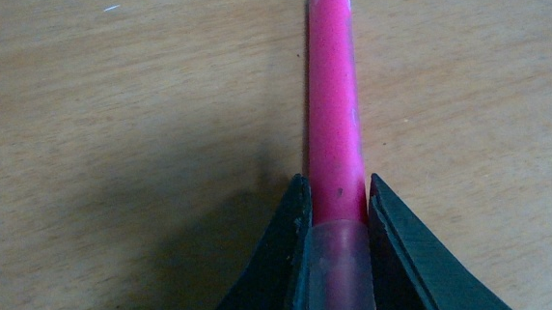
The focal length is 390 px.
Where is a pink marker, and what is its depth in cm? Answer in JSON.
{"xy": [335, 145], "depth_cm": 10.4}
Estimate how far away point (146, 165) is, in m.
0.113
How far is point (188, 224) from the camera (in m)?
0.105
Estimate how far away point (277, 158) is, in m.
0.118
